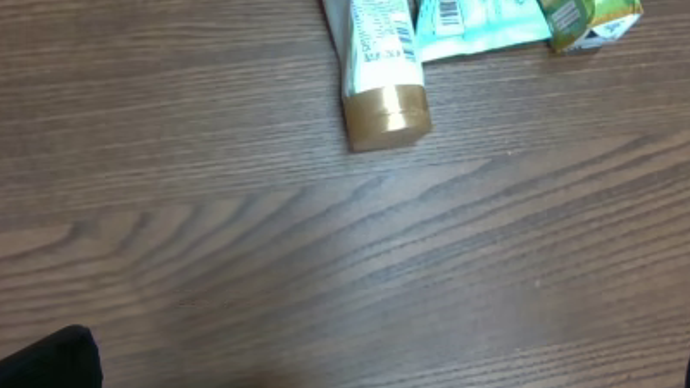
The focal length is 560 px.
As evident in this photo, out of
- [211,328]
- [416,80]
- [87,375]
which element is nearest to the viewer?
[87,375]

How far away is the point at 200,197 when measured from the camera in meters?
0.342

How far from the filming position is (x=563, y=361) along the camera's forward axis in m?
0.346

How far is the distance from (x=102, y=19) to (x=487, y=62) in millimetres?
240

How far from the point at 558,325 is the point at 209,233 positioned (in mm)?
221

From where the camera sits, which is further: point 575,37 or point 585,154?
point 585,154

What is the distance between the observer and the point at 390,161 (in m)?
0.348

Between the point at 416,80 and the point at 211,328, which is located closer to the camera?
the point at 416,80

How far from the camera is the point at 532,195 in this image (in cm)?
35.0

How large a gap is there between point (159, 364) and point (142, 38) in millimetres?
194

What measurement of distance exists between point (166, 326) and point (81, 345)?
256 mm

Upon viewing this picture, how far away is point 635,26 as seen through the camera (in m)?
0.357

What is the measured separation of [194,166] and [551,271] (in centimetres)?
23.0

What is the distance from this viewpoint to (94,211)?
0.340 m

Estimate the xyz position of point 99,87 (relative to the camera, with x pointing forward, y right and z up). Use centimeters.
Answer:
(34.3, -14.7, 6.5)

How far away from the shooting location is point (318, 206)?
0.345m

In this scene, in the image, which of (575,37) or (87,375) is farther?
(575,37)

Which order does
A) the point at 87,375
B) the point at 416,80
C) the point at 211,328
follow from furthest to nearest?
1. the point at 211,328
2. the point at 416,80
3. the point at 87,375

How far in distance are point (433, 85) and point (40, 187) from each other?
9.57 inches

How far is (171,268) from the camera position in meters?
0.340

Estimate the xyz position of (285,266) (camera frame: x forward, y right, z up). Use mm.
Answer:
(342, -35, -43)

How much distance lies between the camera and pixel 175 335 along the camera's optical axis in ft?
1.110

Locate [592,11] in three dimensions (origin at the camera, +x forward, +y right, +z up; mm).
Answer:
(299, 139, 102)
